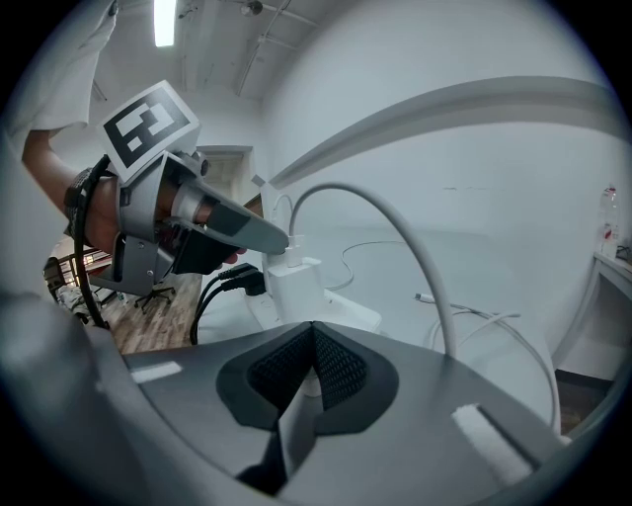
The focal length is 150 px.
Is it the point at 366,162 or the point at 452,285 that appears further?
the point at 366,162

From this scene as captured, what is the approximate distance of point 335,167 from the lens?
1295mm

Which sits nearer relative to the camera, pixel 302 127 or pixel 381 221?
pixel 381 221

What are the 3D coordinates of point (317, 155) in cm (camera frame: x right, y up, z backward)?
(0.9, 100.1, -141.3)

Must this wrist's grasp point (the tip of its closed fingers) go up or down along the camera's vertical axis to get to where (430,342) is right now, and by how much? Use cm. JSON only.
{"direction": "down", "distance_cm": 3.6}

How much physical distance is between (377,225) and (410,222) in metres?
0.255

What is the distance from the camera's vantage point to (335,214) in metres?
1.447

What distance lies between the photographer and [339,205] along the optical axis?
137.7 cm

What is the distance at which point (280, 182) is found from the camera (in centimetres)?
228.3

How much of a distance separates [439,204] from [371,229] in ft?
1.443

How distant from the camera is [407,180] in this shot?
81.8cm

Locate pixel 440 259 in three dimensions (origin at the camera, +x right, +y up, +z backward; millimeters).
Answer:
(298, -21, -296)

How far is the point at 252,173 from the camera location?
91.72 inches

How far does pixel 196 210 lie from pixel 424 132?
113.5 cm

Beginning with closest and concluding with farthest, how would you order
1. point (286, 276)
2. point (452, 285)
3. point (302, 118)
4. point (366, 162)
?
point (286, 276), point (452, 285), point (366, 162), point (302, 118)

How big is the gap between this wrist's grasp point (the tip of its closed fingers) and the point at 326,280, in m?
0.185

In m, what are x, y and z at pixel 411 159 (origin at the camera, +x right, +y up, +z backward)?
(0.595, 0.573, -0.757)

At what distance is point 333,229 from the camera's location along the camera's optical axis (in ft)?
3.469

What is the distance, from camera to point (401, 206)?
89.7 cm

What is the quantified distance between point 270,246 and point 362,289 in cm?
16.8

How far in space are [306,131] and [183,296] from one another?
252.2 cm

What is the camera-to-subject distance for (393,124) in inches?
29.72

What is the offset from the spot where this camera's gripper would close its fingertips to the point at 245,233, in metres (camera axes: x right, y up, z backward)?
(-0.053, 0.067, -0.011)

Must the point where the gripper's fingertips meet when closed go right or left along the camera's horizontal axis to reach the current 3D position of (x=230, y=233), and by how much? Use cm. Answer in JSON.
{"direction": "left", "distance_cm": 6.2}

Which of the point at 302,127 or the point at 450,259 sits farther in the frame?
the point at 302,127

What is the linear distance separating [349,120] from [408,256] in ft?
3.555

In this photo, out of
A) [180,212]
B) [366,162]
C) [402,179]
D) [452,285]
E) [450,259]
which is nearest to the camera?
[180,212]
